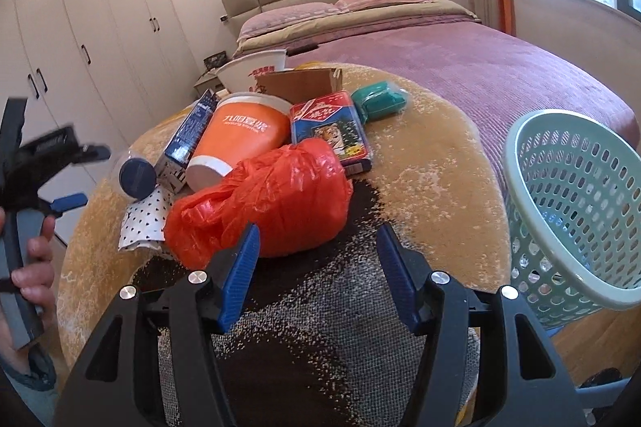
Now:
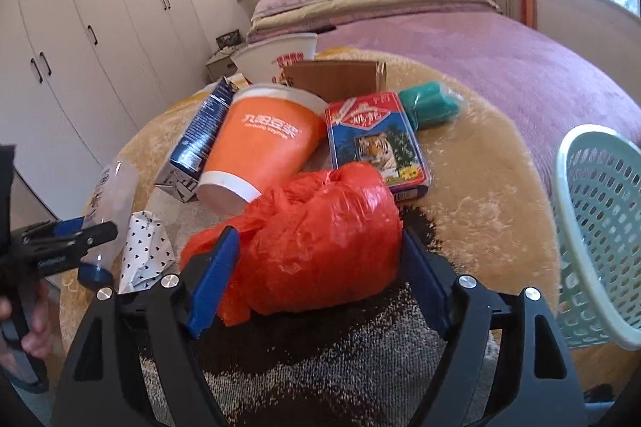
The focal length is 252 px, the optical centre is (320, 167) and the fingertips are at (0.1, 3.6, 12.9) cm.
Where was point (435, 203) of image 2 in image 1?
[379, 175]
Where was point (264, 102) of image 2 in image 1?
[240, 105]
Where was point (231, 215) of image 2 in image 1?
[211, 186]
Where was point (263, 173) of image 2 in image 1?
[238, 157]
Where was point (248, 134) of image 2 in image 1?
[227, 130]
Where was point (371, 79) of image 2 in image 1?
[327, 82]
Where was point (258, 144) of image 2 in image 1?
[234, 136]
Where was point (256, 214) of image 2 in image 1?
[230, 182]
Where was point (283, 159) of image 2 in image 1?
[254, 147]
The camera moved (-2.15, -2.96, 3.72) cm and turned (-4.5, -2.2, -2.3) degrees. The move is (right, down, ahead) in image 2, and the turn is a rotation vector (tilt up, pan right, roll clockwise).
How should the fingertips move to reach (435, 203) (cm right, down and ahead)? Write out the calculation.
Match in image 1: (379, 175)
Lens distortion: too large to triangulate
Depth by eye ≈ 14.8 cm
Right of the camera ≈ 7.3 cm
Down from the camera ≈ 2.3 cm
Offset = (right, down, depth) − fingertips = (7.3, 2.3, 14.8) − (0.1, 3.6, 12.9) = (7.2, -1.3, 1.9) cm
Between the fingers? no
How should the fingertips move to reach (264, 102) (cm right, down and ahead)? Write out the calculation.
Match in image 1: (240, 105)
Lens distortion: too large to triangulate
Depth by eye ≈ 19.6 cm
Right of the camera ≈ -4.6 cm
Down from the camera ≈ -5.3 cm
Offset = (right, down, depth) − fingertips = (-4.6, -5.3, 19.6) − (0.1, 3.6, 12.9) = (-4.7, -8.9, 6.7) cm
Between the fingers? no
